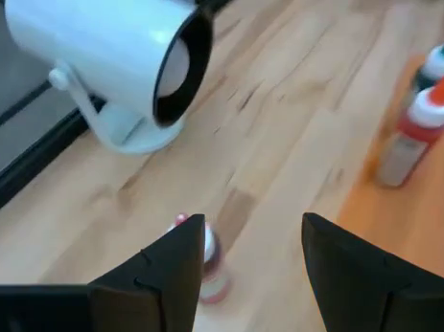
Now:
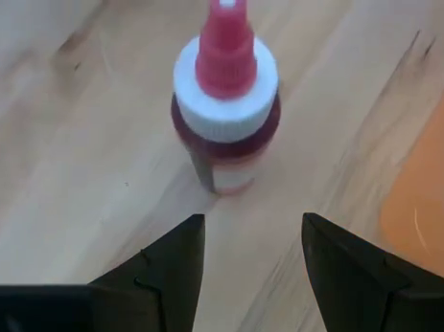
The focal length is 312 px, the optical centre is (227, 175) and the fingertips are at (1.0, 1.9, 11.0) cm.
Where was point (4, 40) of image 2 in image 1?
[90, 182]
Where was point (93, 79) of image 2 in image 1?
[140, 205]
